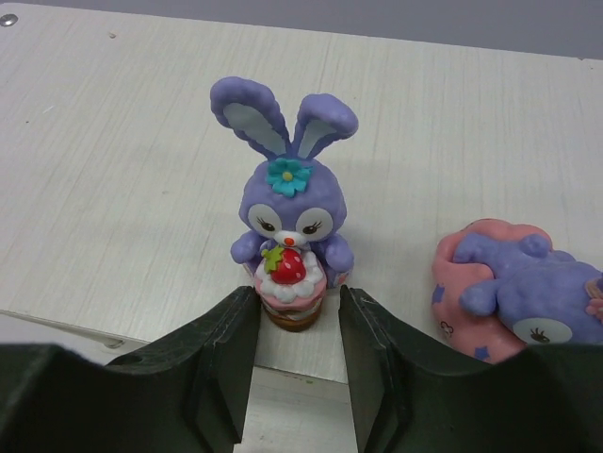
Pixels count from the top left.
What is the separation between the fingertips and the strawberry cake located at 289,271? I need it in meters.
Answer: Measured from the fingertips, the strawberry cake located at 289,271 is 0.029 m away.
